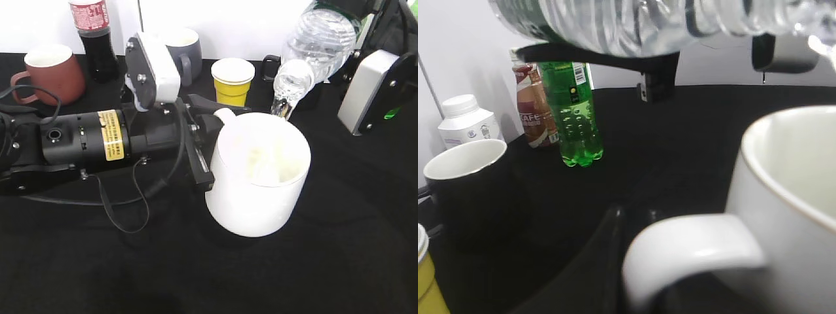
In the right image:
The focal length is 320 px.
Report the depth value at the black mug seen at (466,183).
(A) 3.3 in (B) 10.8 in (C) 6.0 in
(B)

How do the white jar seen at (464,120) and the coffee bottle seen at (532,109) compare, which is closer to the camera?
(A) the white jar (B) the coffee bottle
(A)

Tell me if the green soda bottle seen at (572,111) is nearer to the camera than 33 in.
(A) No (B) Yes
(B)

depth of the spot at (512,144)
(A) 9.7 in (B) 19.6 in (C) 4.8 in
(B)

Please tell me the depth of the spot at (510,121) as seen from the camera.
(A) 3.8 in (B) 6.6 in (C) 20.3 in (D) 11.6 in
(C)

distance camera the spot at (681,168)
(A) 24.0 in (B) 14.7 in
(B)

